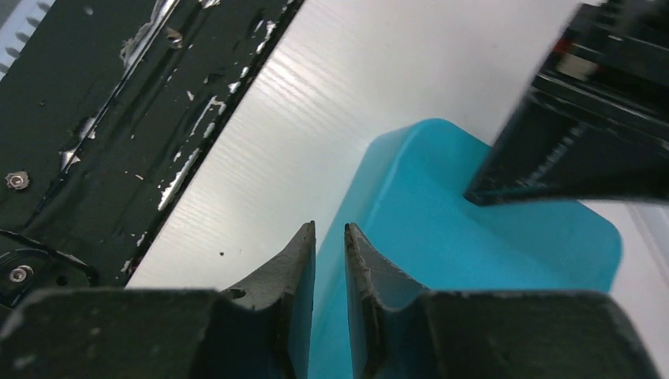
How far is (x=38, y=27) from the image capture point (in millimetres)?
201

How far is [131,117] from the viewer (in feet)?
0.707

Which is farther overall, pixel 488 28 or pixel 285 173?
pixel 488 28

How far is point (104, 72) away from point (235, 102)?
80mm

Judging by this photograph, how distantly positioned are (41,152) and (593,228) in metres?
0.356

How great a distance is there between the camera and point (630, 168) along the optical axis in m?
0.134

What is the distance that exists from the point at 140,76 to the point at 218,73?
0.048m

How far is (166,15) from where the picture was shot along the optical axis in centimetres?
21.7

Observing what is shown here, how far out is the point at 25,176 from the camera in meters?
0.200

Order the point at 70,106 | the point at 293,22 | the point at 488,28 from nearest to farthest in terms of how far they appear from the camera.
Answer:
the point at 70,106, the point at 293,22, the point at 488,28

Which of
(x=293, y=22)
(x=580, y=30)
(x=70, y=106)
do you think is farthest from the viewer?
(x=293, y=22)

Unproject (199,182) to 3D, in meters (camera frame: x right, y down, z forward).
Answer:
(-0.089, -0.005, 0.228)

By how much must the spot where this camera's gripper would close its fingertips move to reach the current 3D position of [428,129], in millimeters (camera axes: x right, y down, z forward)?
(57, -52, 47)

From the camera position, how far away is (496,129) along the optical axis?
0.282 m

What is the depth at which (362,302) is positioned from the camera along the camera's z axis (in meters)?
0.071

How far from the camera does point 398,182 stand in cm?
19.4

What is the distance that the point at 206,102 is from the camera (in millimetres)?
227

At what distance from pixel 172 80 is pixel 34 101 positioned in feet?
0.257

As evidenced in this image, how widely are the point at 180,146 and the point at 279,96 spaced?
75mm

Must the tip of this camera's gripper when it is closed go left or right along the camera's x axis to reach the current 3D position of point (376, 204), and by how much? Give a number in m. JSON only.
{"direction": "right", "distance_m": 0.026}

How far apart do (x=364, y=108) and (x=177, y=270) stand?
17.3 centimetres

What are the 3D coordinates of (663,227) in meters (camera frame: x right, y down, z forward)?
(0.321, 0.035, 0.328)

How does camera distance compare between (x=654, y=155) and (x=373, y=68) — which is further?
(x=373, y=68)

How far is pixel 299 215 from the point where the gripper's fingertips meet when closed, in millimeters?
98

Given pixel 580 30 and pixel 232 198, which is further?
pixel 232 198

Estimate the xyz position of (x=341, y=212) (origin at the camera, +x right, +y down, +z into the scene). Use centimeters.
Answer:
(0.6, 1.5, 24.0)

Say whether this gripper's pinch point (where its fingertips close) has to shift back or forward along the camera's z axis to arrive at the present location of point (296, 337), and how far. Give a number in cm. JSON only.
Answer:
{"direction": "back", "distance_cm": 7.3}
